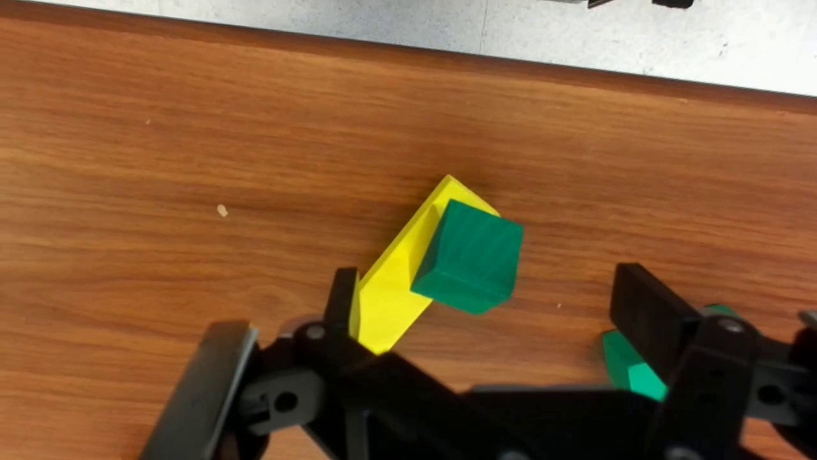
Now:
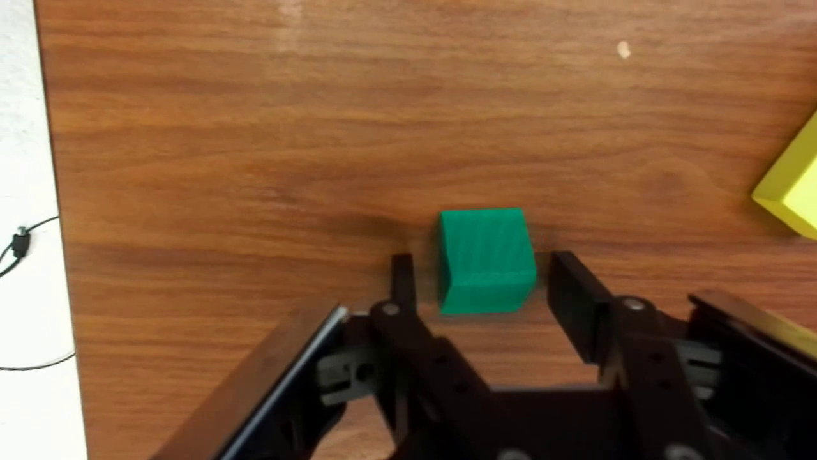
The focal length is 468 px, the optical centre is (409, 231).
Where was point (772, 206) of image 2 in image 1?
hidden
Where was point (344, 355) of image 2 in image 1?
on the gripper
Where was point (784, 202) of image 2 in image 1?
hidden
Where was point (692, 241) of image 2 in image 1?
hidden
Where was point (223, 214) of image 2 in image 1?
out of view
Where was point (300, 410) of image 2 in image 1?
on the gripper
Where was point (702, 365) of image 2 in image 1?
on the gripper
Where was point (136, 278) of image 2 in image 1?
out of view
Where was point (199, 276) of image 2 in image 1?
out of view
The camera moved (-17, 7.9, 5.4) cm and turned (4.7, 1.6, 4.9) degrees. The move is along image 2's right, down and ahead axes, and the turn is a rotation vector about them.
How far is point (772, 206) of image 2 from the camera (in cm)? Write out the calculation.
Same point in image 1: hidden, so can't triangulate
Estimated depth ≈ 16.5 cm
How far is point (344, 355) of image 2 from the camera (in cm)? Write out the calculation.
Same point in image 1: it moves with the camera, so can't triangulate
Estimated depth ≈ 11.4 cm
